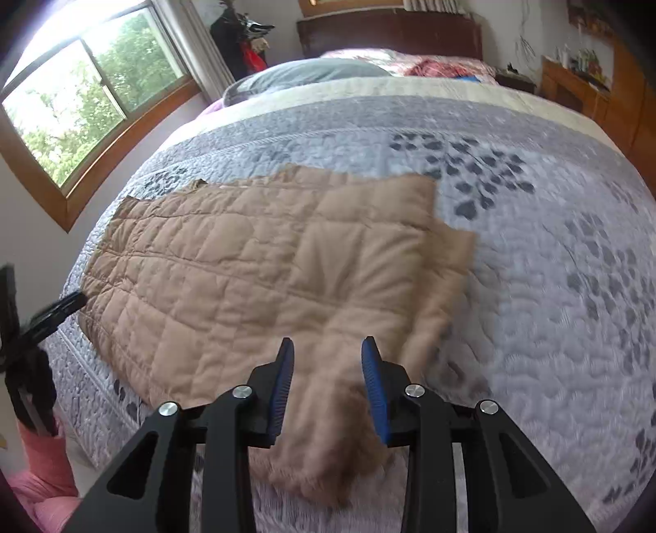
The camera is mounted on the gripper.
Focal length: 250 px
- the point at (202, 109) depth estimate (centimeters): 142.9
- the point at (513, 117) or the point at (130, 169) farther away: point at (130, 169)
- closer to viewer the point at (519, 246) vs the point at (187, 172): point at (519, 246)
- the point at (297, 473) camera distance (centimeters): 12.1
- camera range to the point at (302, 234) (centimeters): 19.8
